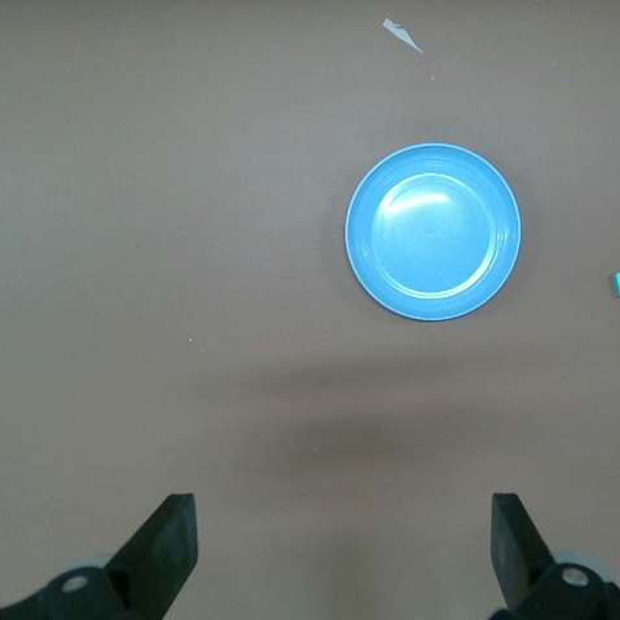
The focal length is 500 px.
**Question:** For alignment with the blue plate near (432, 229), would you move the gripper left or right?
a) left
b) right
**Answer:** b

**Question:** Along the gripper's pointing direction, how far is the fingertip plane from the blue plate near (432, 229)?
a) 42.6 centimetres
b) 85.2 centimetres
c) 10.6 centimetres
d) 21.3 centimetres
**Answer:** a

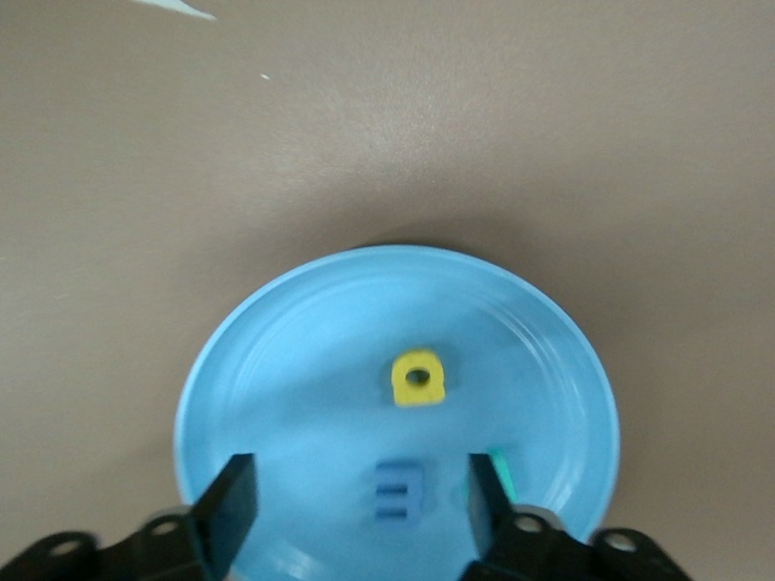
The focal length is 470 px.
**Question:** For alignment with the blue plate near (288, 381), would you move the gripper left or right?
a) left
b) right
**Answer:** a

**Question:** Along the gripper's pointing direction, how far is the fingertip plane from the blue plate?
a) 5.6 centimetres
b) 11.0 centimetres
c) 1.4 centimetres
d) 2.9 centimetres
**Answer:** a

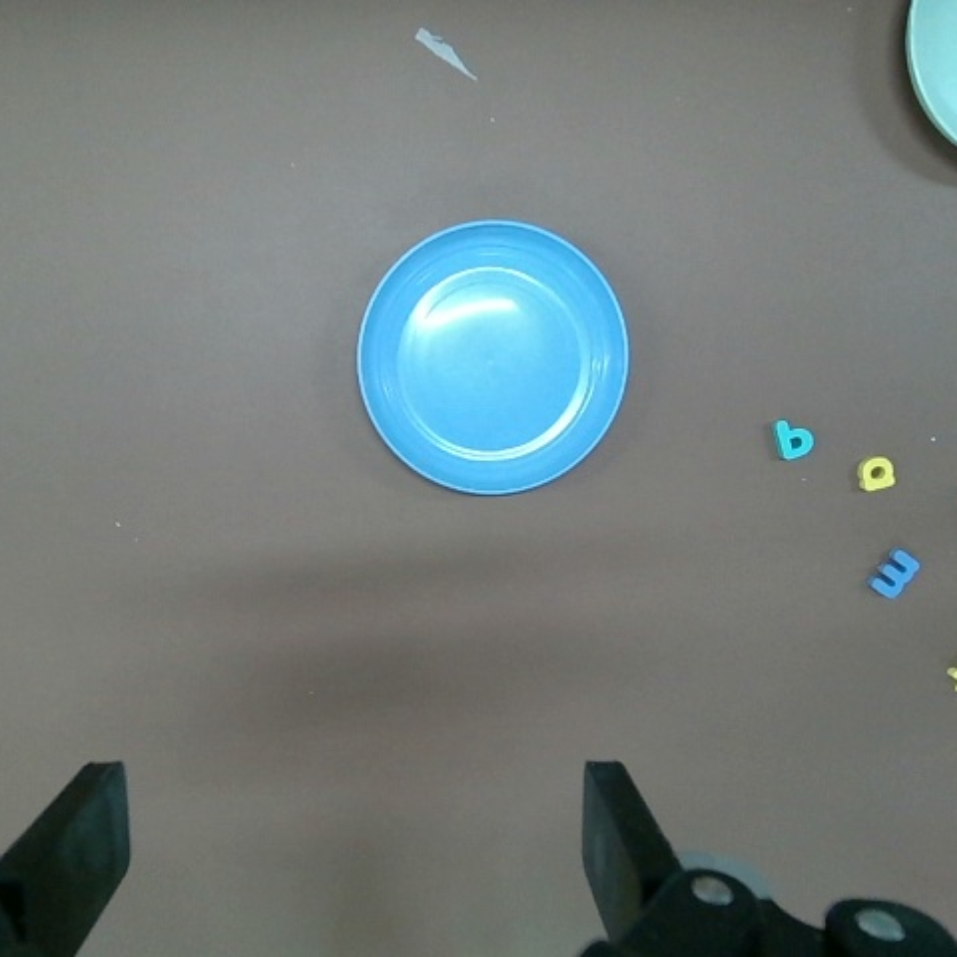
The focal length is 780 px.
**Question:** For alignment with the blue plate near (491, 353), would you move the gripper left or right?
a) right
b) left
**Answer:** a

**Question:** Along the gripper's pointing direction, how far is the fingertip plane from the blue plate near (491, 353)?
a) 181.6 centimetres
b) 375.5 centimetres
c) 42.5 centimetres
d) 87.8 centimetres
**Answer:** c

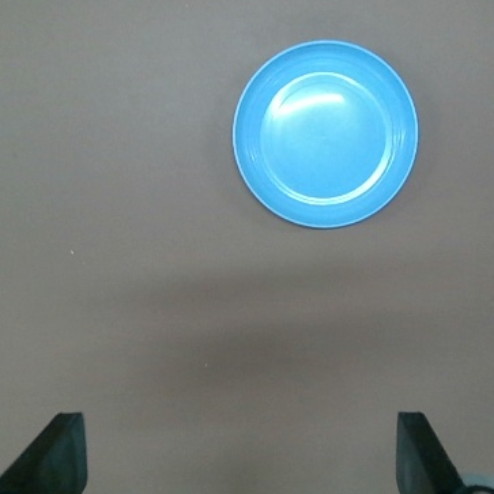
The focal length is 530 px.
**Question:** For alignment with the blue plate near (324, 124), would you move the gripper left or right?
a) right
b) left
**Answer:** a

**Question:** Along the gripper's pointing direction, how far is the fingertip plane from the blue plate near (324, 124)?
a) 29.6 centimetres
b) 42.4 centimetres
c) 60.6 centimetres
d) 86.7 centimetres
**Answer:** b

